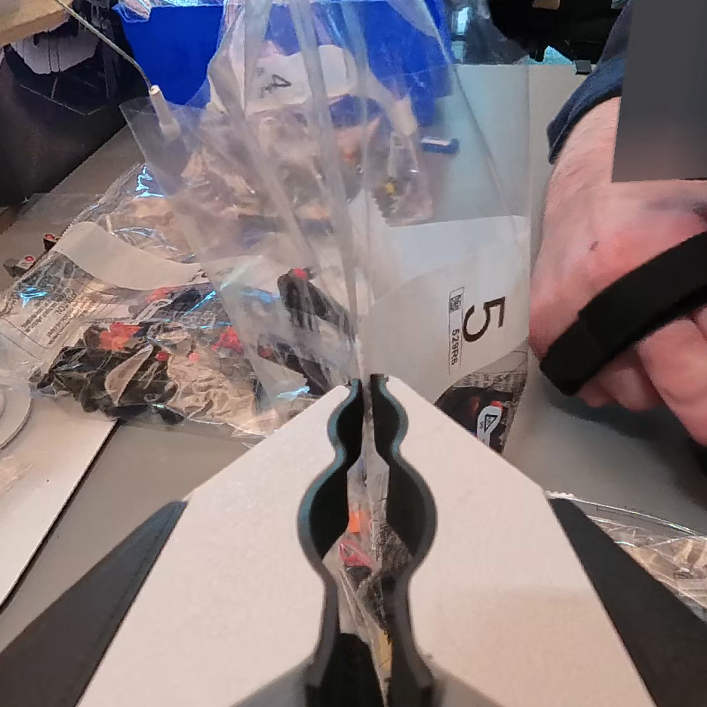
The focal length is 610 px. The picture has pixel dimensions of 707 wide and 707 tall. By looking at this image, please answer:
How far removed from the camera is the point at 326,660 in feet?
0.217

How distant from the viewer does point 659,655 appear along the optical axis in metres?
0.065

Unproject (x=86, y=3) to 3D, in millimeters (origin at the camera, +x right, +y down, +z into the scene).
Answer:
(-233, -297, 604)

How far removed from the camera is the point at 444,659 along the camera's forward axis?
0.213 feet

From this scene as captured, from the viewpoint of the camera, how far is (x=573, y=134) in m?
0.295

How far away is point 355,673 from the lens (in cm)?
18.9

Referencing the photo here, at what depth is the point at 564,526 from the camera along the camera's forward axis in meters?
0.086

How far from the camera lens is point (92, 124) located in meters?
0.617

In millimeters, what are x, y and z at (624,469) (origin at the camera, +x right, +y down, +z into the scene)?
(122, 55, 264)

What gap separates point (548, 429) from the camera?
287 millimetres

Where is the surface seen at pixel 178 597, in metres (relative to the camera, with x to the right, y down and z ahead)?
(-0.022, 0.032, 0.075)

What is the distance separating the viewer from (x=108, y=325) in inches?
14.01
